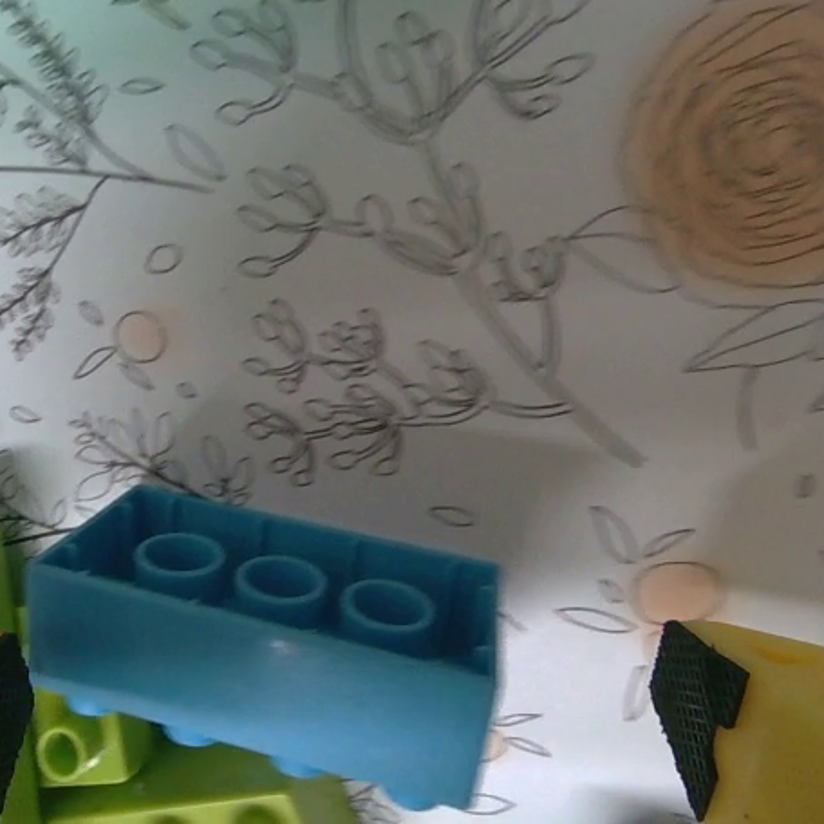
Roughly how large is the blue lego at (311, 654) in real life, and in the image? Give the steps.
Actual size ~ 6.2 cm
Opposite edges: (27, 590), (494, 695)
Size in the image = sqrt((494 - 27)**2 + (695 - 590)**2) = 479 px
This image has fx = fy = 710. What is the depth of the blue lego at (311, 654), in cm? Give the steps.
Distance = focal length * actual size / size in the image = 710 * 6.2 / 479 = 9.2 cm
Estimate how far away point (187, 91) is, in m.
0.106
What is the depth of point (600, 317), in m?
0.100
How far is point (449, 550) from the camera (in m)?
0.113
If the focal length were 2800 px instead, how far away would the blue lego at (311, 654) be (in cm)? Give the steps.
Distance = focal length * actual size / size in the image = 2800 * 6.2 / 479 = 36.2 cm
